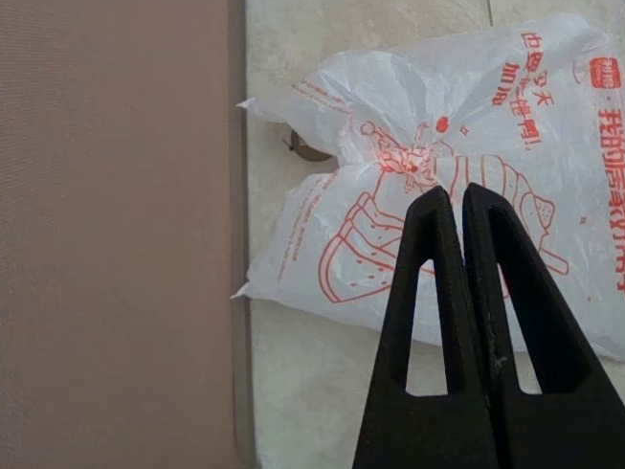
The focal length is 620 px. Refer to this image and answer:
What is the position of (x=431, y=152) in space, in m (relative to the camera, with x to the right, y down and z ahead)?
(0.113, -0.078, 0.586)

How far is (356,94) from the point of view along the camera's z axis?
1.892 feet

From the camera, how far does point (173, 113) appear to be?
1.825ft

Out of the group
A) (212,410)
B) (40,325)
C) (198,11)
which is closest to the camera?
(40,325)

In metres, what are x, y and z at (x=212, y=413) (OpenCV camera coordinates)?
(-0.085, 0.157, 0.570)

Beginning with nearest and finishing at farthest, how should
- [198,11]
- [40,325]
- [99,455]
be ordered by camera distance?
[40,325] < [99,455] < [198,11]

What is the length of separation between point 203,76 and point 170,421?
1.072 ft

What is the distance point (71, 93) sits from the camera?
415 millimetres

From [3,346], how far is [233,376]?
30.0cm

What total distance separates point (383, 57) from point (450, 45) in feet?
0.280

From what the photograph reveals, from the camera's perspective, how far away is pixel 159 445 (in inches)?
18.84

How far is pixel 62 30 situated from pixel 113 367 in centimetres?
21.4

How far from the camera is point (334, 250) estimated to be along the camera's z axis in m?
0.534

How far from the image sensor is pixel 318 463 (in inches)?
25.51

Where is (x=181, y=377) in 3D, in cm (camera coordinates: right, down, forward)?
(-10.2, 11.3, 52.0)

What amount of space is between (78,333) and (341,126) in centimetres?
30.2

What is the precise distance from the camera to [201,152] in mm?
605

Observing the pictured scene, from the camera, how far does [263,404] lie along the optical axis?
673 millimetres

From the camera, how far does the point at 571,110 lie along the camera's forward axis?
65.1 cm

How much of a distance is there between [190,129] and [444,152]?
234 millimetres

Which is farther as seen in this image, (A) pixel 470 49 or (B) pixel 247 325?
(B) pixel 247 325

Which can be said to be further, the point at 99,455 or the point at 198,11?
the point at 198,11

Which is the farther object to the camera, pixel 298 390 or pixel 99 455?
pixel 298 390
